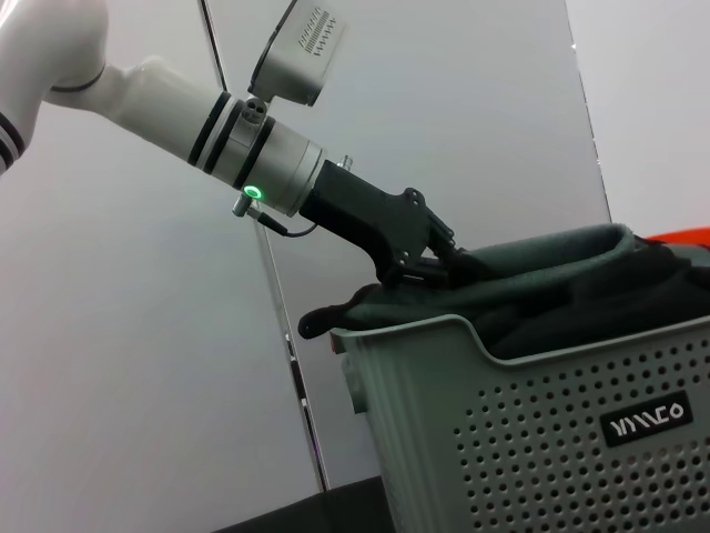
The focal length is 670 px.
Which of the storage box located at (533, 411) and the surface at (273, 394) is at the front, depth-wise? Use a full sentence. Of the two, the storage box located at (533, 411) and the surface at (273, 394), the one nearest the camera is the storage box located at (533, 411).
What is the depth separation between the surface at (546, 414) and the surface at (139, 435), the farther of the two? No need to be exact. Use a full sentence. The front-to-back separation from the surface at (546, 414) back to the surface at (139, 435) is 26 centimetres.
If I'm looking through this camera, how far away is the towel located at (544, 272)? No need to be exact. Use a full sentence. The camera sees the towel located at (544, 272) at a depth of 47 centimetres.
